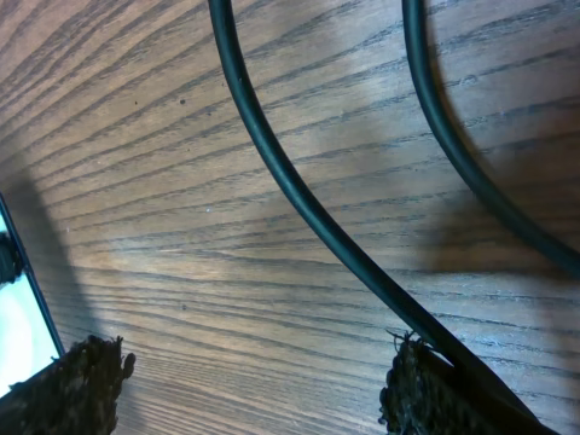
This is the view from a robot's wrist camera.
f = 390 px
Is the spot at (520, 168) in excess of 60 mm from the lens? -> Yes.
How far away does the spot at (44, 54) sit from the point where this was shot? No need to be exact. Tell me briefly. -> Its depth is about 156 mm.
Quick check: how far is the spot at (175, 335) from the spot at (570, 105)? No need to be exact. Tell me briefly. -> Best guess: 167 mm.
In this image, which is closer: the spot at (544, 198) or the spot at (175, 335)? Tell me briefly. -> I'd say the spot at (544, 198).
